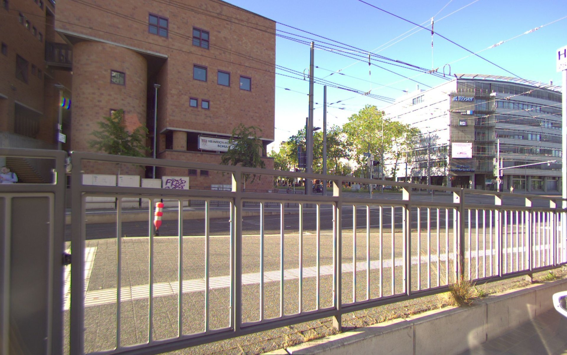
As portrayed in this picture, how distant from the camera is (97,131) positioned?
2015 centimetres

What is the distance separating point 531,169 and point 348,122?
147 feet

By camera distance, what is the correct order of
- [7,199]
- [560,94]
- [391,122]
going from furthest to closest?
[391,122] → [7,199] → [560,94]

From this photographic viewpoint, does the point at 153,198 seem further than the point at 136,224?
Yes

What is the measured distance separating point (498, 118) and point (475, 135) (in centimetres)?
565

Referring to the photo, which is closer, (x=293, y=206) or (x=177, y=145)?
(x=293, y=206)

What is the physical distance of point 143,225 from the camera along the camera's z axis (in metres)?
8.79

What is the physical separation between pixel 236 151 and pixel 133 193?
1549 cm

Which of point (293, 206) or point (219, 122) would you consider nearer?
point (293, 206)

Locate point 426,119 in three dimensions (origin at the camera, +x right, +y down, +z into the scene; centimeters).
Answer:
(3507, -1434, 7256)

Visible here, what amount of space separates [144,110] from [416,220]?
89.6 feet

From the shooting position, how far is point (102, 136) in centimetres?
2046

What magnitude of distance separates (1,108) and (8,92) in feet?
5.00

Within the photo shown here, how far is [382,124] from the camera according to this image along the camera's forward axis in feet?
214

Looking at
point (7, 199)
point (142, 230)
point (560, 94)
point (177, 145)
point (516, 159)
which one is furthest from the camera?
point (516, 159)

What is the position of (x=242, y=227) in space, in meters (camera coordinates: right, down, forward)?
(-1.30, 1.39, 8.77)

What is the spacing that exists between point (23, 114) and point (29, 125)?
1.48 metres

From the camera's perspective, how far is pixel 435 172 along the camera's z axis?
69.6m

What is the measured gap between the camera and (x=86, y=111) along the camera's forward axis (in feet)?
81.4

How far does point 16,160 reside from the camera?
25591mm

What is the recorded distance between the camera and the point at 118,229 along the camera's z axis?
8142 mm

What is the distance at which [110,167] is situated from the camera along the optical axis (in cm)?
2530

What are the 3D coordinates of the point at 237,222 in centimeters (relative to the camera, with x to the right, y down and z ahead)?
(-165, 139, 994)
